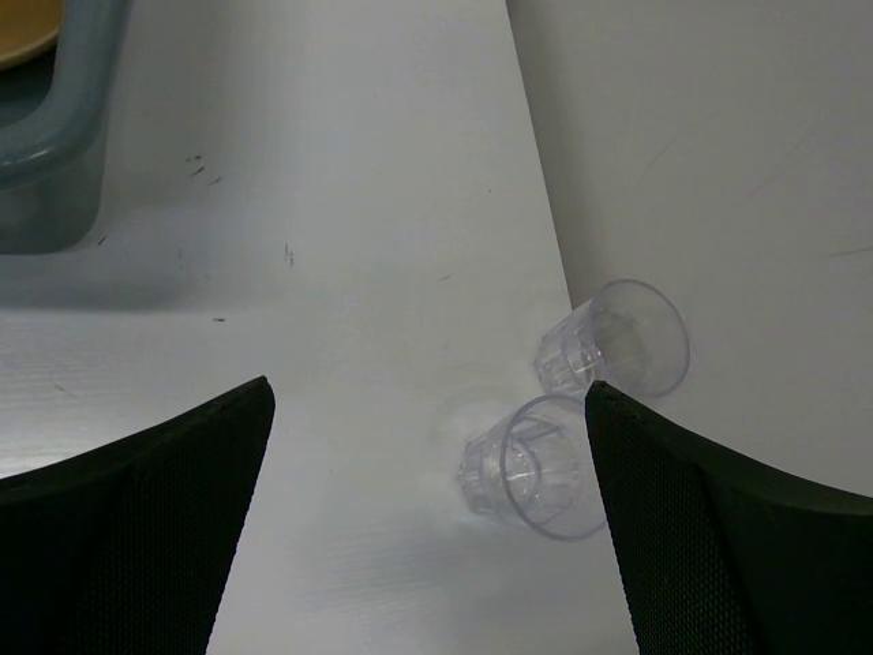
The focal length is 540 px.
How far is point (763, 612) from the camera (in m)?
0.066
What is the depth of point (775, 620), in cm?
6.5
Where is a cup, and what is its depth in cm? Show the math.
Position in the image: (625, 337)
Endpoints: (541, 340), (687, 337)
Span in pixels = √((687 − 541)² + (340 − 337)²) = 146 px
Real span ≈ 10.6 cm
Distance from the camera = focal length × real span ÷ span in pixels = 540 × 10.6 ÷ 146 = 39.2 cm
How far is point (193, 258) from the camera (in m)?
0.359
